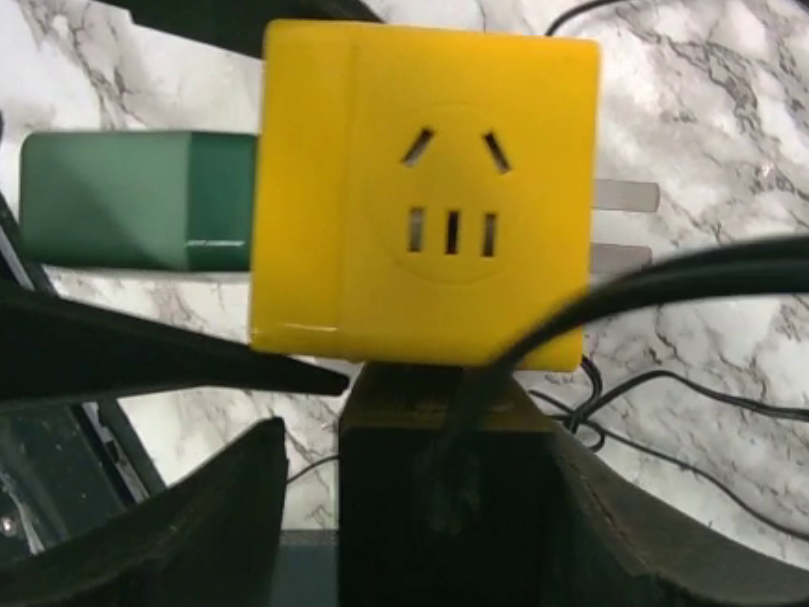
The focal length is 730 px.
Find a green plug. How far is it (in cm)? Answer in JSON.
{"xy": [142, 202], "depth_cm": 13.2}
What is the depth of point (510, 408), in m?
0.12
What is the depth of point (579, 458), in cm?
11.4
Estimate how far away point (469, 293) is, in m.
0.13
